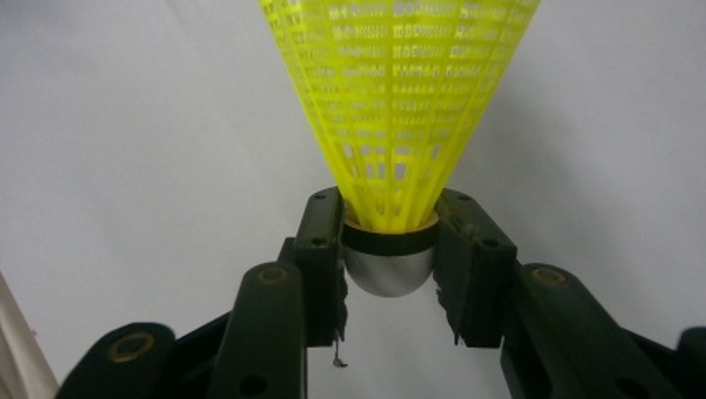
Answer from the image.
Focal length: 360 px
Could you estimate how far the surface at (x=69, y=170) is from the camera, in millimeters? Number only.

193

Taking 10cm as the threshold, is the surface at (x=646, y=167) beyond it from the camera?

Yes.

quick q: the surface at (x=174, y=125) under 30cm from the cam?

Yes.

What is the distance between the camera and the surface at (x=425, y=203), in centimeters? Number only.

9

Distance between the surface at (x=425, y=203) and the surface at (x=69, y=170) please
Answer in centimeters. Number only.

20

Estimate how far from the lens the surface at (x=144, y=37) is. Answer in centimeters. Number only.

19

